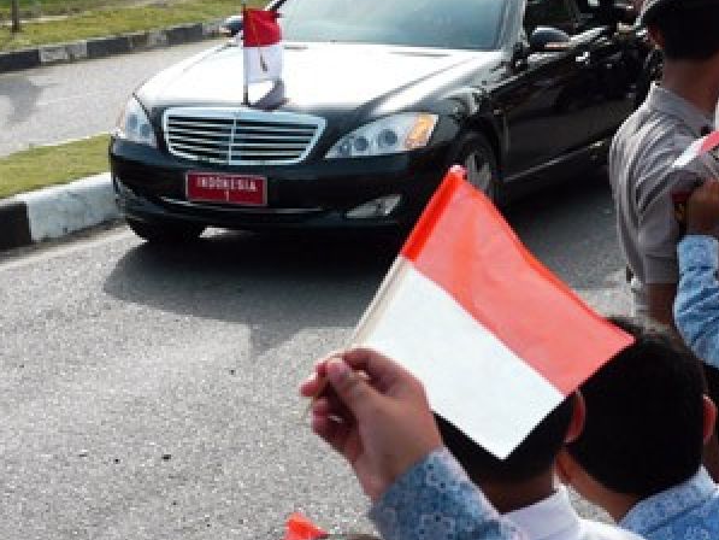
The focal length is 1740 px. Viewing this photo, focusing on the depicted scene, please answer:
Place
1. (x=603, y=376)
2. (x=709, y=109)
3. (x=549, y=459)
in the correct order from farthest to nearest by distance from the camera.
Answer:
(x=709, y=109), (x=603, y=376), (x=549, y=459)

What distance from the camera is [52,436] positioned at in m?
5.77

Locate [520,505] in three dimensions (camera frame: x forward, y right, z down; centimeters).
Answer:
(223, 21, 30)

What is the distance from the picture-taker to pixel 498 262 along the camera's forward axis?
1.85 meters

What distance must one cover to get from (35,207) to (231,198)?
1488 millimetres

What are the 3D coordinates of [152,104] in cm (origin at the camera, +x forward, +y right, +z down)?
(831, -97, -77)

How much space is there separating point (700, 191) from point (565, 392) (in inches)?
68.8

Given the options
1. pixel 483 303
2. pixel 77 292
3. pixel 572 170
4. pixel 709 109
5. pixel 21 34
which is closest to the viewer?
pixel 483 303

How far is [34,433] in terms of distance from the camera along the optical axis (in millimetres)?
5800

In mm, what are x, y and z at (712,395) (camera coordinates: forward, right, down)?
(3906, 802, 286)

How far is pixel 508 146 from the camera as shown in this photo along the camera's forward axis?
8734 mm

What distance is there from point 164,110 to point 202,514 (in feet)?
11.6

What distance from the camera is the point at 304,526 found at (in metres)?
2.39

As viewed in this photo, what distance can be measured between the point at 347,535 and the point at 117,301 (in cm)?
564

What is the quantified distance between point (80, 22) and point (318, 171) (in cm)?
1325

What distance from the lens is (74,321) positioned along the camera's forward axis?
23.9 feet

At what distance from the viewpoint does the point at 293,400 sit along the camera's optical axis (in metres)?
6.15

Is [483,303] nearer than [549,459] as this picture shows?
Yes

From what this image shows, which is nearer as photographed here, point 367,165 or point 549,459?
point 549,459

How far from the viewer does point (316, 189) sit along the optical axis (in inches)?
310

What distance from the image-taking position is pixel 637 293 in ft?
12.7

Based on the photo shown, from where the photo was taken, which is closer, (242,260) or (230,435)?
(230,435)

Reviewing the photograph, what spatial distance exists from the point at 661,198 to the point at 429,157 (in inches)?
174
